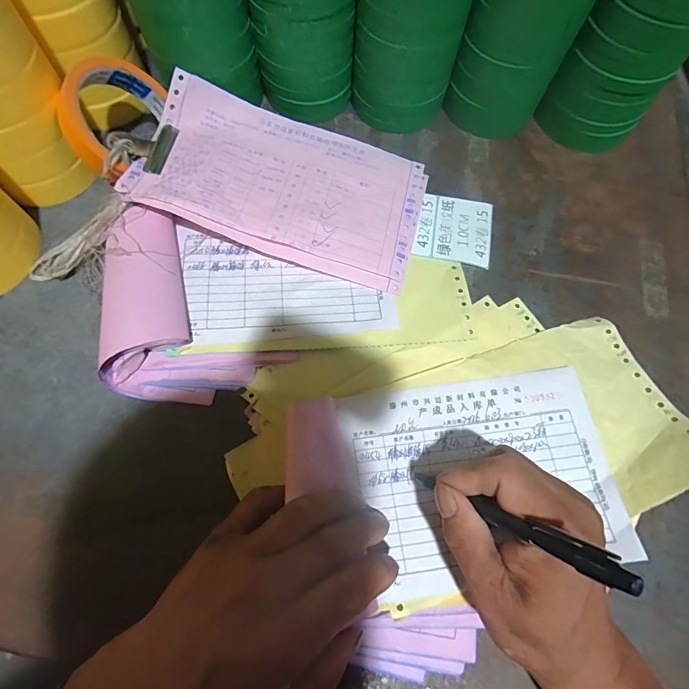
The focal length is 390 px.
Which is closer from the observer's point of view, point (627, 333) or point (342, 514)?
point (342, 514)

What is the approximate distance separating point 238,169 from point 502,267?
24.6cm

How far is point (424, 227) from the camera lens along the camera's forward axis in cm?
35.5

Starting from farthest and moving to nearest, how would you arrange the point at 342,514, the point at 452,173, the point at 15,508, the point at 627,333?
the point at 452,173 > the point at 627,333 > the point at 15,508 > the point at 342,514

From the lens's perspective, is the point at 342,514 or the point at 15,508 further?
the point at 15,508

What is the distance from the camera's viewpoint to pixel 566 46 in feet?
1.09

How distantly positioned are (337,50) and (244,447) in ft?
1.14

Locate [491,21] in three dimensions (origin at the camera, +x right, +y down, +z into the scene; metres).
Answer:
(0.120, -0.264, 0.321)

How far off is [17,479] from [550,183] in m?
0.50

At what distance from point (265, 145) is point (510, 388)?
300mm

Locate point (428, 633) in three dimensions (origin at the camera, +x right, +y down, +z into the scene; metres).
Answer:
(0.051, 0.177, 0.240)

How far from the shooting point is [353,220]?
1.120ft

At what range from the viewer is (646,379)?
29.5 centimetres

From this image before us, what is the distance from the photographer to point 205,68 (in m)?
0.35

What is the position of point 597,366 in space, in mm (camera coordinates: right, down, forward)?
(194, 17, 301)

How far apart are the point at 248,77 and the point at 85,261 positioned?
0.23 meters

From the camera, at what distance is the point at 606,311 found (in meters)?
0.33

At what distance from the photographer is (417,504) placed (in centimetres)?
26.1

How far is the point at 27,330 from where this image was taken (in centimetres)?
30.7

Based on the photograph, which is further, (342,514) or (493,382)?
(493,382)

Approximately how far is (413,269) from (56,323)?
290mm

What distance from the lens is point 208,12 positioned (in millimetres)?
309

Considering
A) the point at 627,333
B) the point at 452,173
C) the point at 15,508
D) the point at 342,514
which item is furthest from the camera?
the point at 452,173
